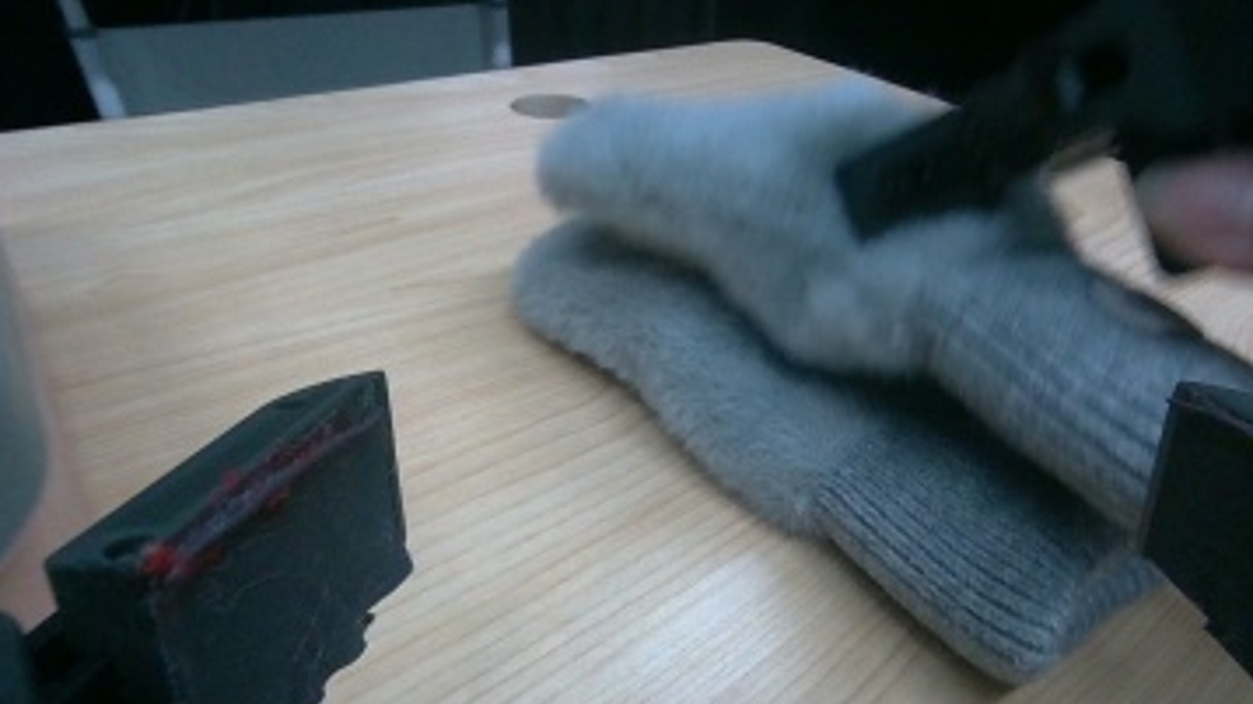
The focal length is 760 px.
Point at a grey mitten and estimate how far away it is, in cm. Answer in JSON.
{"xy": [855, 457], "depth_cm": 18.8}
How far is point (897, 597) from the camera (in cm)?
17.0
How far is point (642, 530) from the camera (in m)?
0.20
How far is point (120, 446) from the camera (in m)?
0.20
